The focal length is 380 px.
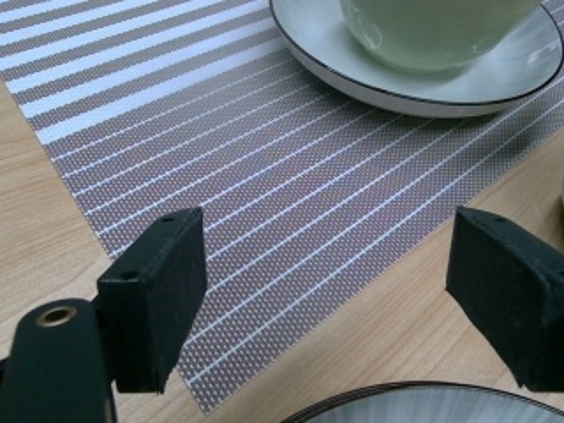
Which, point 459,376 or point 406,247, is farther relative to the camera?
point 406,247

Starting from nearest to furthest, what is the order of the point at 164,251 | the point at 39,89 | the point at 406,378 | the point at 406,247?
1. the point at 164,251
2. the point at 406,378
3. the point at 406,247
4. the point at 39,89

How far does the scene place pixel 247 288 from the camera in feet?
0.53

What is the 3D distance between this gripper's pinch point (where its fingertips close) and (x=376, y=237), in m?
0.07

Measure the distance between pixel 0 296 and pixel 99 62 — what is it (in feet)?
0.48

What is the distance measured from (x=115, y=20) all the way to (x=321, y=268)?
8.52 inches

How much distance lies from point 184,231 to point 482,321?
70mm

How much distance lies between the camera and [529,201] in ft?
0.65

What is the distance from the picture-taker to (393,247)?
0.18 metres

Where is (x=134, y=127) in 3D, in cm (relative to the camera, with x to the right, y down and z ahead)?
(-7.8, -4.4, 20.5)

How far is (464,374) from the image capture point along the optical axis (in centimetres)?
14.7

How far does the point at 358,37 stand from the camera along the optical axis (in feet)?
0.73

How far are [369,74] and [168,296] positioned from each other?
201 mm

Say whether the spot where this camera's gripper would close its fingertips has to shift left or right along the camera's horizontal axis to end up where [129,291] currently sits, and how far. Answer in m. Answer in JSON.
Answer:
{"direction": "left", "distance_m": 0.039}

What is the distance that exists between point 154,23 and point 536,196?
0.840ft

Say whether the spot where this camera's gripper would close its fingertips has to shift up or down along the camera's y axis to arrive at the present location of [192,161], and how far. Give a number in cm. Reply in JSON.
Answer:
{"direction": "up", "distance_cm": 3.3}

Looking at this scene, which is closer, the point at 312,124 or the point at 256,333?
the point at 256,333

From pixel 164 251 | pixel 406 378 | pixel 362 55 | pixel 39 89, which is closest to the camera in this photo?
pixel 164 251

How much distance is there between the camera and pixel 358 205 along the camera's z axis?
0.19 meters

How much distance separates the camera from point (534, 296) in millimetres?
68

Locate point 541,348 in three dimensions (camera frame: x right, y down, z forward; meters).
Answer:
(0.047, 0.025, 0.068)

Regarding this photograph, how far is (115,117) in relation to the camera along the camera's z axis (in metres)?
0.21

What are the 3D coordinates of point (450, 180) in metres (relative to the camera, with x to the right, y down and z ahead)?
(0.090, -0.016, 0.201)

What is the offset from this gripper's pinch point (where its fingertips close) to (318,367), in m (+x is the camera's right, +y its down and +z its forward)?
(0.001, 0.052, 0.032)

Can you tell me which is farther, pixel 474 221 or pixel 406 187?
pixel 406 187

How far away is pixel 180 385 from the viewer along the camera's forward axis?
0.455ft

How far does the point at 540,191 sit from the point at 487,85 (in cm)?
7.6
